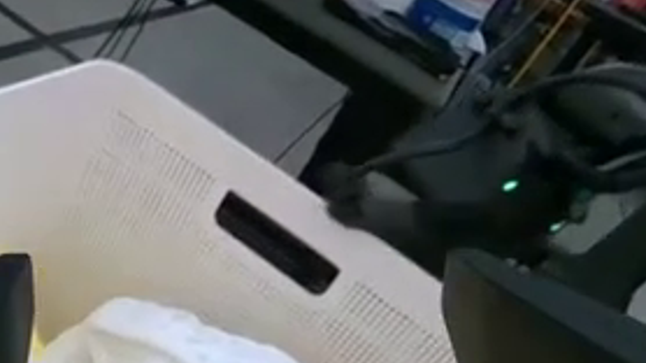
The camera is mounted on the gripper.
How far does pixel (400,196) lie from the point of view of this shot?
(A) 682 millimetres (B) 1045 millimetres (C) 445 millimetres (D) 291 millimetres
C
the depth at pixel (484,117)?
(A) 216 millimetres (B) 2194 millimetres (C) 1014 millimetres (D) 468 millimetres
D
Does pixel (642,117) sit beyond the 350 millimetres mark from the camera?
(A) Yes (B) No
A
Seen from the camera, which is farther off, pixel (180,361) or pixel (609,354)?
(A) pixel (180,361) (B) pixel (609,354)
A
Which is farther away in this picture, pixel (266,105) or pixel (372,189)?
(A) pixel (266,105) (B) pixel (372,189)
A
